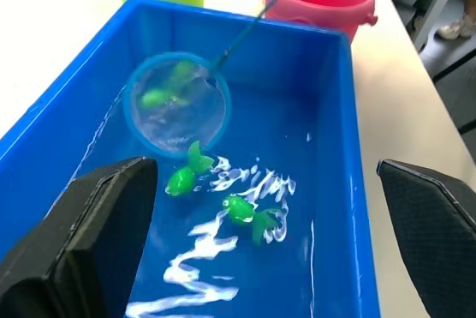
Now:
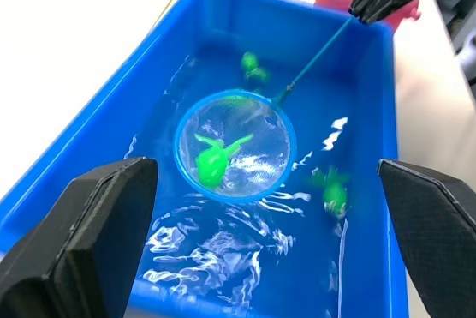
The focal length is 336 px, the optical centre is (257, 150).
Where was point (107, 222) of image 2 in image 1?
on the gripper
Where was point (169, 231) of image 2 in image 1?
hidden
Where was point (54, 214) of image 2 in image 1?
on the gripper
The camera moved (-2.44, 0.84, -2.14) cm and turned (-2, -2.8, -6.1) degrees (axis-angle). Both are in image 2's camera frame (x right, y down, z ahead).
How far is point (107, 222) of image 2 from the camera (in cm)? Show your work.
Same point in image 1: it moves with the camera, so can't triangulate
Depth ≈ 6.3 cm
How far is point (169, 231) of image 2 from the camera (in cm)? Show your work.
Same point in image 1: hidden, so can't triangulate
Depth ≈ 21.2 cm
